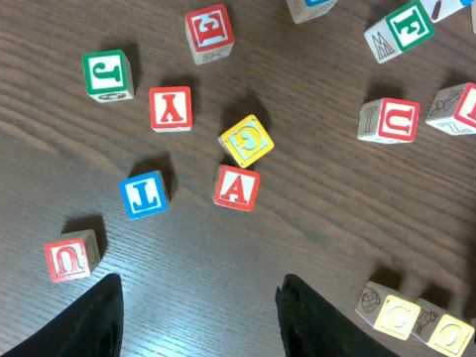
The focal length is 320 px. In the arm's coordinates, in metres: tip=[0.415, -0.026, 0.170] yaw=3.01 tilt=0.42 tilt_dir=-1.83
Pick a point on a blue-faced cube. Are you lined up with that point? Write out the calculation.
Blue-faced cube: at (144, 194)
Where the gripper would land: (185, 210)
Error right in the image ~ -0.031 m
Error up in the image ~ 0.015 m
Image right, in the arm's axes = (cos(yaw), sin(yaw)) = (cos(3.01), sin(3.01)) = (-0.991, 0.131)
Image up, in the arm's axes = (-sin(yaw), cos(yaw)) = (-0.131, -0.991)
Move = error right * image right + error up * image up = -0.031 * (-0.991, 0.131) + 0.015 * (-0.131, -0.991) = (0.029, -0.019) m
Goal = tip + move = (0.415, -0.026) + (0.029, -0.019) = (0.444, -0.045) m
Length of the move = sqrt(0.029**2 + (-0.019)**2) = 0.035 m
Lined up (within 0.02 m)? 0.035 >= 0.02, so no
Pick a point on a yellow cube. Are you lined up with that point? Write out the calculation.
Yellow cube: at (246, 142)
Where the gripper would land: (185, 210)
Error right in the image ~ 0.044 m
Error up in the image ~ 0.055 m
Image right, in the arm's axes = (cos(yaw), sin(yaw)) = (cos(3.01), sin(3.01)) = (-0.991, 0.131)
Image up, in the arm's axes = (-sin(yaw), cos(yaw)) = (-0.131, -0.991)
Move = error right * image right + error up * image up = 0.044 * (-0.991, 0.131) + 0.055 * (-0.131, -0.991) = (-0.051, -0.049) m
Goal = tip + move = (0.415, -0.026) + (-0.051, -0.049) = (0.364, -0.075) m
Length of the move = sqrt((-0.051)**2 + (-0.049)**2) = 0.071 m
Lined up (within 0.02 m)? 0.071 >= 0.02, so no
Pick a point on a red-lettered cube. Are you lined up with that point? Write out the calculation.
Red-lettered cube: at (171, 99)
Where the gripper would land: (185, 210)
Error right in the image ~ -0.012 m
Error up in the image ~ 0.085 m
Image right, in the arm's axes = (cos(yaw), sin(yaw)) = (cos(3.01), sin(3.01)) = (-0.991, 0.131)
Image up, in the arm's axes = (-sin(yaw), cos(yaw)) = (-0.131, -0.991)
Move = error right * image right + error up * image up = -0.012 * (-0.991, 0.131) + 0.085 * (-0.131, -0.991) = (0.001, -0.086) m
Goal = tip + move = (0.415, -0.026) + (0.001, -0.086) = (0.416, -0.112) m
Length of the move = sqrt(0.001**2 + (-0.086)**2) = 0.086 m
Lined up (within 0.02 m)? 0.086 >= 0.02, so no
